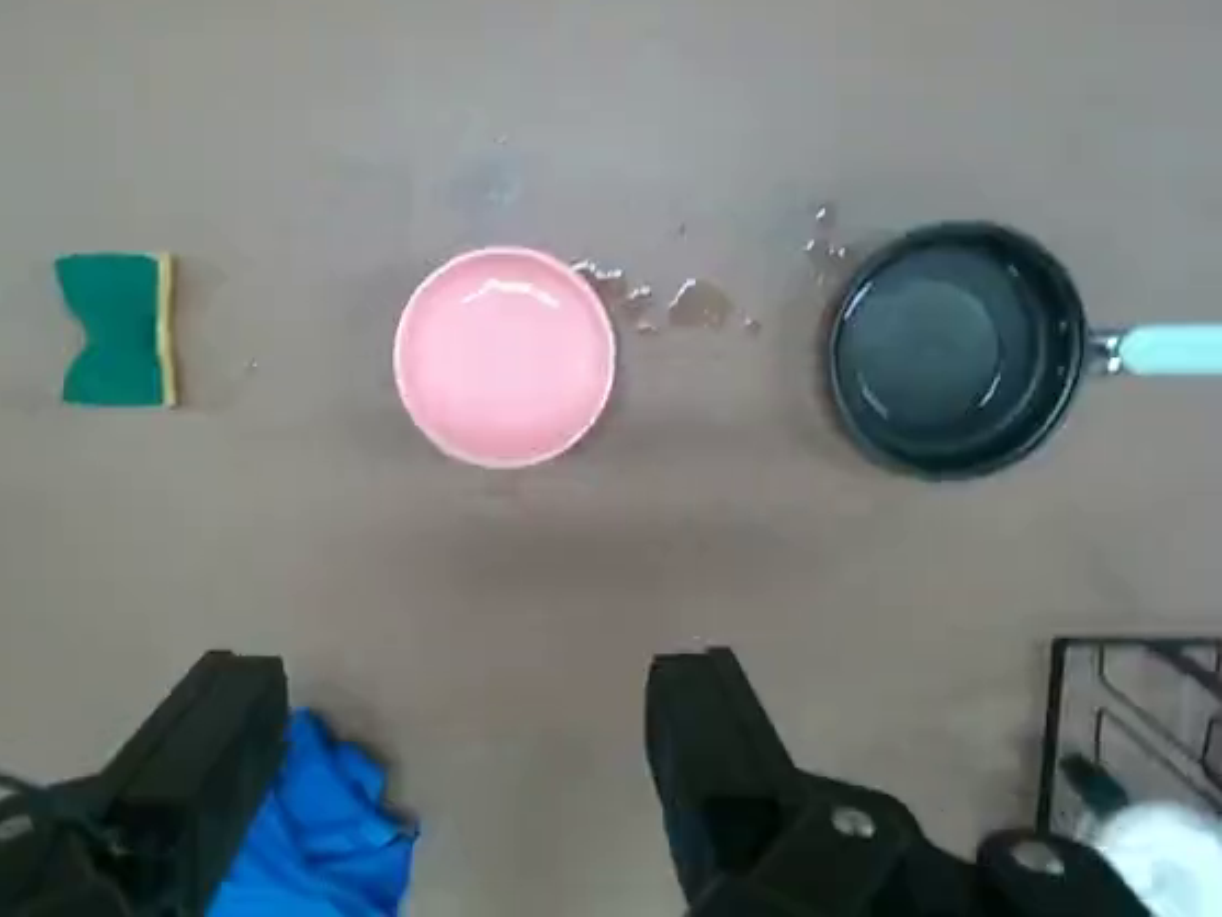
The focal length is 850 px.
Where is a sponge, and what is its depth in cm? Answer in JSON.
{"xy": [117, 292], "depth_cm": 56.5}
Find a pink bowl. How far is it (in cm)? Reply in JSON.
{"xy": [503, 345], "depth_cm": 55.4}
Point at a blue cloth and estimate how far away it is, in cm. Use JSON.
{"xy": [323, 852], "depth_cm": 59.3}
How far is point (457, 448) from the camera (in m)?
0.533
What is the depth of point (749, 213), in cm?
54.9
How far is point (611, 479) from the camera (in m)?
0.580
